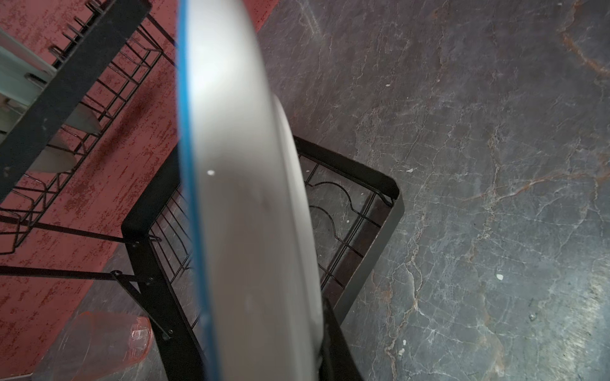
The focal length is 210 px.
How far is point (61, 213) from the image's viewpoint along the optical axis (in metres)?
0.452

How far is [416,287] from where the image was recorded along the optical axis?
0.215 metres

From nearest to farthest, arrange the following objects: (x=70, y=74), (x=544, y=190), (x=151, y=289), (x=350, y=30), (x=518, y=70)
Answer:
(x=70, y=74) → (x=544, y=190) → (x=518, y=70) → (x=151, y=289) → (x=350, y=30)

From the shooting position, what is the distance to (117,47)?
165 millimetres

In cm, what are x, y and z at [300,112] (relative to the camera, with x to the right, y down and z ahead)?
(-0.5, -13.0, 39.0)

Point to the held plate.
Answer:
[244,197]

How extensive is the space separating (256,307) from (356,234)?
212mm

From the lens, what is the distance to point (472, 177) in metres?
0.227

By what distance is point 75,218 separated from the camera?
1.552 feet

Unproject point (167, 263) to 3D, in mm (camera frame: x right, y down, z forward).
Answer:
(-237, 121, 375)

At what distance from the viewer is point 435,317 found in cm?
20.0

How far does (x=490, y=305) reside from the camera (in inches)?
7.32

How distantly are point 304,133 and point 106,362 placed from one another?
0.421 meters

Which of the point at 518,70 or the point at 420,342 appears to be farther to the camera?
the point at 518,70

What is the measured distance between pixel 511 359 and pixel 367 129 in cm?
26.0

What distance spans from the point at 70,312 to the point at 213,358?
2.504 feet

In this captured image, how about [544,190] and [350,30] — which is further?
[350,30]

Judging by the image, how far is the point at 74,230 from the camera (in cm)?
30.8
